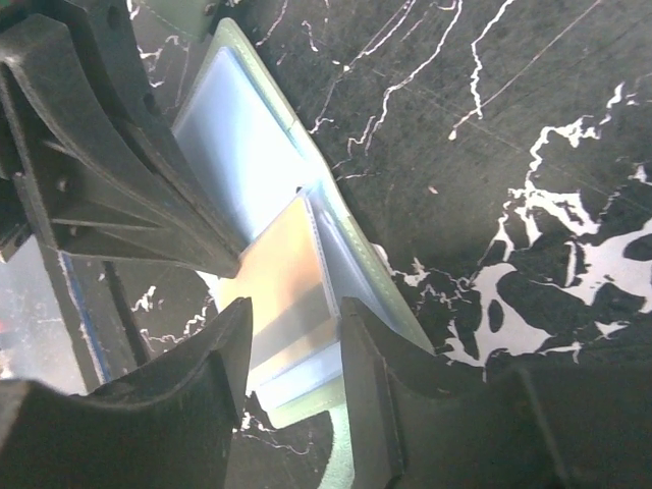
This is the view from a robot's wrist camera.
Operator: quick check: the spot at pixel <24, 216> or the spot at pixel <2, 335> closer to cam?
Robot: the spot at pixel <24, 216>
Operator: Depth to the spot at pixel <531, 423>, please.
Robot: 34 millimeters
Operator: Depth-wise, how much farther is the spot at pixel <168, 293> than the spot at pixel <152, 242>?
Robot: 77 millimeters
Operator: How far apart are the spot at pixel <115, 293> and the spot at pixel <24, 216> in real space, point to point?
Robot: 170 millimeters
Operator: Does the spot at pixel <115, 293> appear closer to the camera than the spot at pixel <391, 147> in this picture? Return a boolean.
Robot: false
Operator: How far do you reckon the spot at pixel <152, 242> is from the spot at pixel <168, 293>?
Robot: 86 millimeters
